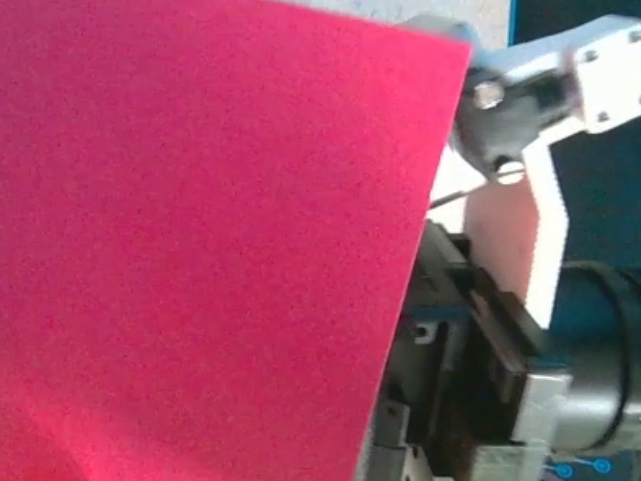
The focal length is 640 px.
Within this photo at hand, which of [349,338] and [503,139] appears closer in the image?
[349,338]

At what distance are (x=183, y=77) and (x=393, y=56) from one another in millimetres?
27

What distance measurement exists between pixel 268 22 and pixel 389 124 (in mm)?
20

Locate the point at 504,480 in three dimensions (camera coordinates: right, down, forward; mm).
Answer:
(44, 58, 154)

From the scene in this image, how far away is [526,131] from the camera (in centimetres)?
14.6

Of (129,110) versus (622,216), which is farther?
(622,216)

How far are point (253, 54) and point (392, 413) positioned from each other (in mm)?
112

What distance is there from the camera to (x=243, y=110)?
82 millimetres

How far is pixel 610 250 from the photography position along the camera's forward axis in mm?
703

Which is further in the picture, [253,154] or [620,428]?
[620,428]

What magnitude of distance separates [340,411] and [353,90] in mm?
45

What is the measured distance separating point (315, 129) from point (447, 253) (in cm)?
11.1

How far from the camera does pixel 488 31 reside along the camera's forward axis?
0.556 meters

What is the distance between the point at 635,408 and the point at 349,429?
0.398 ft

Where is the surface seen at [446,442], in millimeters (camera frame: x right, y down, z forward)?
(32, 52, 164)

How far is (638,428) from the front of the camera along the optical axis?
182 mm

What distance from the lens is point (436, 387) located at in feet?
0.537

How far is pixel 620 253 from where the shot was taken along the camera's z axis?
2.298ft

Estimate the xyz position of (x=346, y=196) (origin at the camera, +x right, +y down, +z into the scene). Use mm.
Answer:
(3, -6, 84)

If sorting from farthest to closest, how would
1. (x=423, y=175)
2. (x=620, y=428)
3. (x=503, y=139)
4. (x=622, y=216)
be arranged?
(x=622, y=216) → (x=620, y=428) → (x=503, y=139) → (x=423, y=175)

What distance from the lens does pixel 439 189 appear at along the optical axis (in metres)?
0.161

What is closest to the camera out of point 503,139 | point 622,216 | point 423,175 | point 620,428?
point 423,175

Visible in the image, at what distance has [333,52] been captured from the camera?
8.0 centimetres
